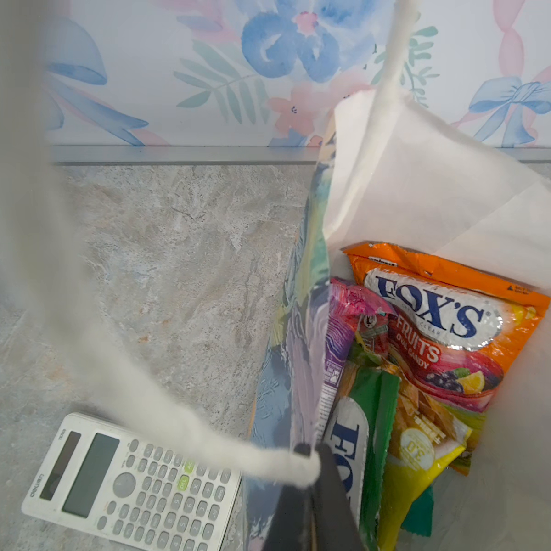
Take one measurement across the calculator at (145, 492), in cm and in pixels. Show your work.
True span ≈ 16.8 cm
Edge pixels: (43, 460), (228, 519)
Apparent span = √((228 - 43)² + (519 - 460)²) = 194 px
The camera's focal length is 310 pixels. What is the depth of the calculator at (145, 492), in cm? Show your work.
Distance from the camera = focal length · true span / apparent span = 310 · 16.8 / 194 = 26.8 cm
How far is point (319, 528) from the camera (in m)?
0.064
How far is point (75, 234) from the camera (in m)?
0.338
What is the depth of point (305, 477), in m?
0.077
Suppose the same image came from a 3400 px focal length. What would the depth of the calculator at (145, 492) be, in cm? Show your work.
Distance from the camera = focal length · true span / apparent span = 3400 · 16.8 / 194 = 294.4 cm
